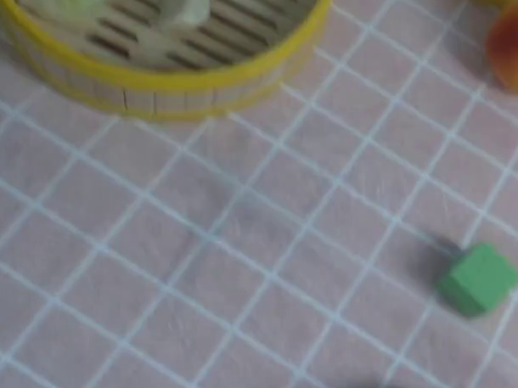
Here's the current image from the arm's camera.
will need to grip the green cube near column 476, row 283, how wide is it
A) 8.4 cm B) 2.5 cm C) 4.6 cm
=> C
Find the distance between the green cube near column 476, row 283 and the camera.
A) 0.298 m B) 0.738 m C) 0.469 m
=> C
